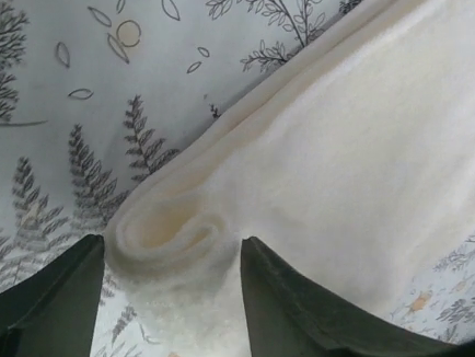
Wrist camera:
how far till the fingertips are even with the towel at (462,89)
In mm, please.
82
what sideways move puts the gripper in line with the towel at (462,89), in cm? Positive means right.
+12.6
